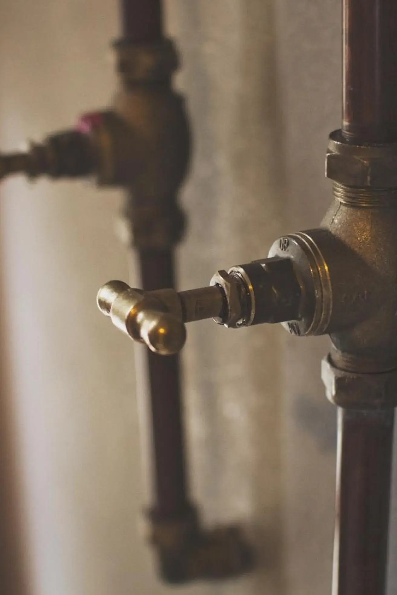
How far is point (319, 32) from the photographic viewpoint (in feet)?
2.14

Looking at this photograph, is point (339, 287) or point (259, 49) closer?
point (339, 287)

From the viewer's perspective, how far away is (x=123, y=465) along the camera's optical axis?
110 centimetres

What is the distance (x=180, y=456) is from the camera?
88 cm

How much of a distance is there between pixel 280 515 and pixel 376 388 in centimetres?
32

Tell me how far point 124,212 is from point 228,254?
9cm

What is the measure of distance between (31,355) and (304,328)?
32.2 inches

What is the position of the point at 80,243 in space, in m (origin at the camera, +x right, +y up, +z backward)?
(-0.13, 0.06, -1.10)

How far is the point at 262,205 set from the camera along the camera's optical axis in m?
0.77

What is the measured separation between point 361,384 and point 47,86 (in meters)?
0.67

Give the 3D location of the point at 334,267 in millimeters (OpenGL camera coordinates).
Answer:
(67, 15, -507)

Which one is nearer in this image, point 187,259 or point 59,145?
point 59,145

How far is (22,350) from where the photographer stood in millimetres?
1322

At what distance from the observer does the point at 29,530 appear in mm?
1414

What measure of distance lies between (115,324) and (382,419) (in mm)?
169

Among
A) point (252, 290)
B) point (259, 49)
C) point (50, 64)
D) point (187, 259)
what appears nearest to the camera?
point (252, 290)

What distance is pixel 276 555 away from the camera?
2.79 feet

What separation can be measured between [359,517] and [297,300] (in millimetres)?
141

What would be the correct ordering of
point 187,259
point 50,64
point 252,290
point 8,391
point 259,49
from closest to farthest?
point 252,290 < point 259,49 < point 187,259 < point 50,64 < point 8,391

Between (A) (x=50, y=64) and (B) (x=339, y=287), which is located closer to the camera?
(B) (x=339, y=287)

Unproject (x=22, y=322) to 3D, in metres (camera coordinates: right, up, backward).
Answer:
(-0.22, -0.03, -1.31)

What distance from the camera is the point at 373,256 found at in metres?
0.51

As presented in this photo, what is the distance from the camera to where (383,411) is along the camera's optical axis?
0.55 meters
